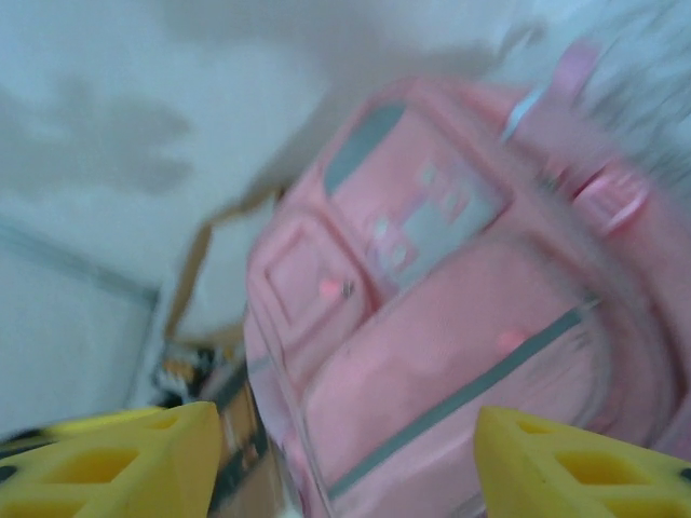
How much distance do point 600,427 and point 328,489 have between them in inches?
7.21

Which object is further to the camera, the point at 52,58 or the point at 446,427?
the point at 52,58

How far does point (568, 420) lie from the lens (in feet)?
0.72

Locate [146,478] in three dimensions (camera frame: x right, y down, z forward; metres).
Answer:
(-0.030, 0.032, 0.063)

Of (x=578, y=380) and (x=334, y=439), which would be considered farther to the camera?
(x=334, y=439)

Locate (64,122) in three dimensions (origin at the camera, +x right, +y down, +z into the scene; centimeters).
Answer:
(-36.5, -18.2, 54.6)

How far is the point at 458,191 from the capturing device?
328mm

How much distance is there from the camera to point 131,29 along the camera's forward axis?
0.45 m

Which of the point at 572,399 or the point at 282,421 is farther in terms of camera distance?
the point at 282,421

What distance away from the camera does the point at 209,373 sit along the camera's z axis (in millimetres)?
598

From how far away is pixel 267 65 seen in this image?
1.600 feet

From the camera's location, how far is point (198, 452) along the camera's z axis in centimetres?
8.3

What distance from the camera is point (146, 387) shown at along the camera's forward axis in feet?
2.36

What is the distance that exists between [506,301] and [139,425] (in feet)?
0.78

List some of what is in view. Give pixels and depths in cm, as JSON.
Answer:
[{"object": "backpack", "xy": [432, 324], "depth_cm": 29.0}]

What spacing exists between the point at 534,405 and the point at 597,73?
1.081 ft

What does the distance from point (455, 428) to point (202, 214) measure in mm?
578

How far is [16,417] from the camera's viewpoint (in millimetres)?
665
